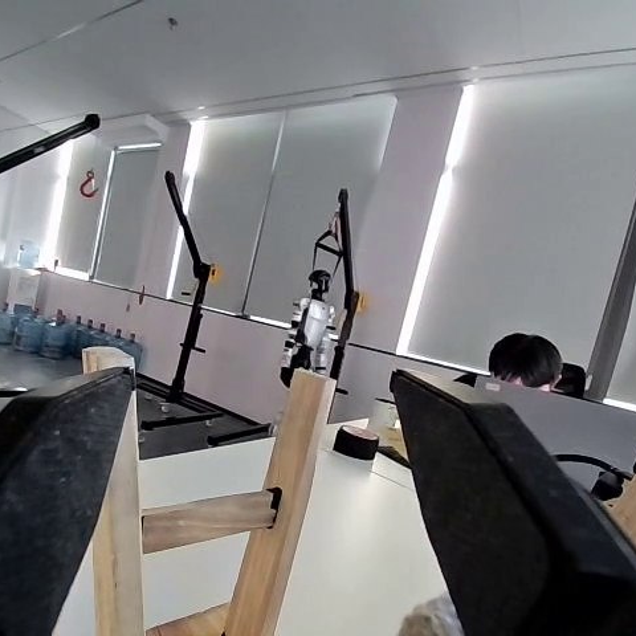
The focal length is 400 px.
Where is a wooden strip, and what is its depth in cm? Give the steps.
Position in the image: (206, 520)
Edge pixels: (203, 500), (210, 538)
Span in pixels = √((210 − 203)² + (538 − 500)²) = 39 px
Real span ≈ 2.2 cm
Depth = focal length × real span / span in pixels = 400 × 2.2 / 39 = 22.6 cm
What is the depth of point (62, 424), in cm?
6.8
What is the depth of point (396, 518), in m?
0.598
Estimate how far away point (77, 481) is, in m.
0.073
